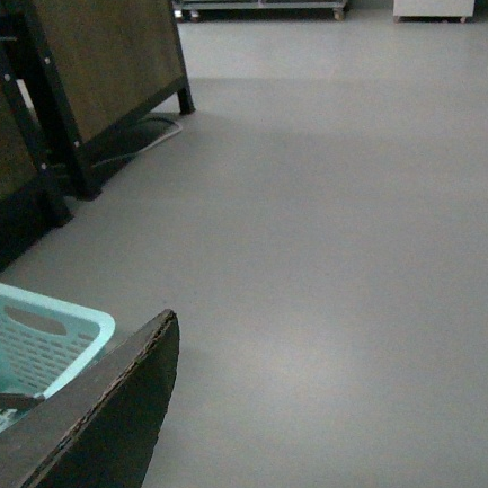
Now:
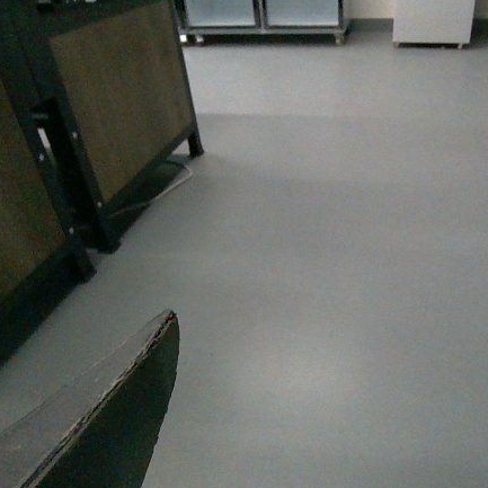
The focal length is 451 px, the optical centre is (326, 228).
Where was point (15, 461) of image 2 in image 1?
on the gripper
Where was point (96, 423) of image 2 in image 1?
on the gripper
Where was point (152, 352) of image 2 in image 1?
on the gripper
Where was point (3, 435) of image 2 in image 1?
on the gripper
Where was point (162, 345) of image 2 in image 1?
on the gripper
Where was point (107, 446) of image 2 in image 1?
on the gripper
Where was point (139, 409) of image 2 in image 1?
on the gripper
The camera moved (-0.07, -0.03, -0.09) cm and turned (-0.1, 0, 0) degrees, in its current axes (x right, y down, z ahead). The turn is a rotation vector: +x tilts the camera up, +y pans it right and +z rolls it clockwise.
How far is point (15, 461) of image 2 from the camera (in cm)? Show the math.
In image 1: it moves with the camera, so can't triangulate
Depth: about 5.9 cm
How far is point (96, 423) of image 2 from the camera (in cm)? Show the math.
In image 1: it moves with the camera, so can't triangulate
Depth: about 6.9 cm
